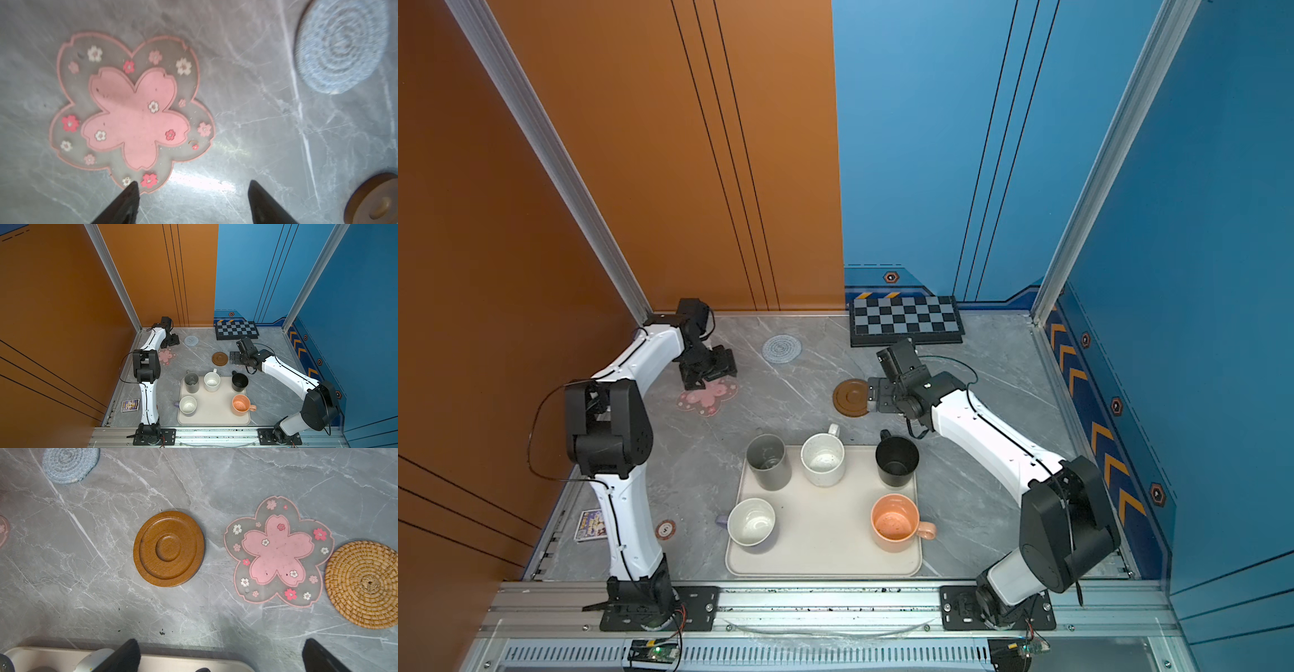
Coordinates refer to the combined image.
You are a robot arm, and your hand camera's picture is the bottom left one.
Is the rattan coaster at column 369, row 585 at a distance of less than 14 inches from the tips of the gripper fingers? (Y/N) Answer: Y
